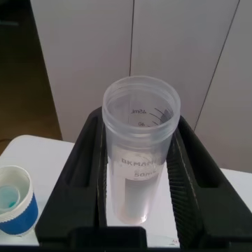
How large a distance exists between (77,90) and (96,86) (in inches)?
3.77

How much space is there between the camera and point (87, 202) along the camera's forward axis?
0.234 feet

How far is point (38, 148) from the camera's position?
0.451 meters

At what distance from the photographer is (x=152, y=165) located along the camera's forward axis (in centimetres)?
10.8

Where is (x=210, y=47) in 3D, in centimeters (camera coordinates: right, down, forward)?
(36.0, -33.8, 98.8)

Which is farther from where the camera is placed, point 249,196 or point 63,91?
point 63,91

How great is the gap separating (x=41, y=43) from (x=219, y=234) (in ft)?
3.434

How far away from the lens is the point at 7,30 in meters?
2.697

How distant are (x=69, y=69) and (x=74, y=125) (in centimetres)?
35.7

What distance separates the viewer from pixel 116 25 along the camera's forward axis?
0.946 m

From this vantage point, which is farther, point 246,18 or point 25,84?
point 25,84

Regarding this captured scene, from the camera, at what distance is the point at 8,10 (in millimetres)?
3048

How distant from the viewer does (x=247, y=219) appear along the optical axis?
69 millimetres

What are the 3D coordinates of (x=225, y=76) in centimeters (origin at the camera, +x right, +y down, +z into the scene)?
(43.7, -21.8, 101.9)

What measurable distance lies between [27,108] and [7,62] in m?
0.800

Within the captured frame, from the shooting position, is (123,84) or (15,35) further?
(15,35)

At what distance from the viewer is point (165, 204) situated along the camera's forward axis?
0.377 m

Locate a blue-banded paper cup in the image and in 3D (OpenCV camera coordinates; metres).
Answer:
(5, 199), at (-0.156, 0.095, 0.281)
